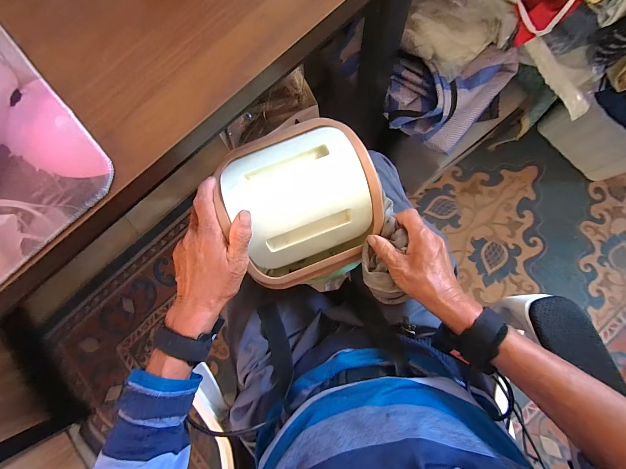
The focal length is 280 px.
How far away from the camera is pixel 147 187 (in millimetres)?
289

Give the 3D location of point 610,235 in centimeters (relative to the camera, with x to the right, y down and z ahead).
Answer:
(101.5, 0.3, 94.2)

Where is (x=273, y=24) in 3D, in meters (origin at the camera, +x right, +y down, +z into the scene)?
(-0.041, -0.218, 0.286)

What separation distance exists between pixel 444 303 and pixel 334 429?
0.178 meters

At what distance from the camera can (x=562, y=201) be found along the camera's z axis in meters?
0.959

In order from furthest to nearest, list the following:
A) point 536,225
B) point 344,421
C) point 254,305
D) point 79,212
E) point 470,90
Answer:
1. point 536,225
2. point 470,90
3. point 254,305
4. point 344,421
5. point 79,212

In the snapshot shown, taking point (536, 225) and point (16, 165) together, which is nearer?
point (16, 165)

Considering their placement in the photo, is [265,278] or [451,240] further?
[451,240]

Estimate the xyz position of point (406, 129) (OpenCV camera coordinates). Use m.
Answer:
(0.228, -0.258, 0.676)

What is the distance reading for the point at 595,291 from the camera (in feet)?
3.032

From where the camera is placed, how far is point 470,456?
0.847 ft

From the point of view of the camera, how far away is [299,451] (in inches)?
11.73

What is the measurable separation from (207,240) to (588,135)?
4.107ft

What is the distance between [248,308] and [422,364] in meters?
0.272

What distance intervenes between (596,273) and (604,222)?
0.585ft

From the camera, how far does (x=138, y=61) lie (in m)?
0.295

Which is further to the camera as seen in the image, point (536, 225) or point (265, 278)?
point (536, 225)

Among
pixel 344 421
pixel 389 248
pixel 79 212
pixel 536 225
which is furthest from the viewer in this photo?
pixel 536 225

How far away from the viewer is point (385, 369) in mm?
344

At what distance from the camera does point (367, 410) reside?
0.292 metres

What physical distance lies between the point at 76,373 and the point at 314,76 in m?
1.325

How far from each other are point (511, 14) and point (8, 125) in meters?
0.748

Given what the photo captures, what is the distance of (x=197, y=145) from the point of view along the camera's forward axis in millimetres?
296
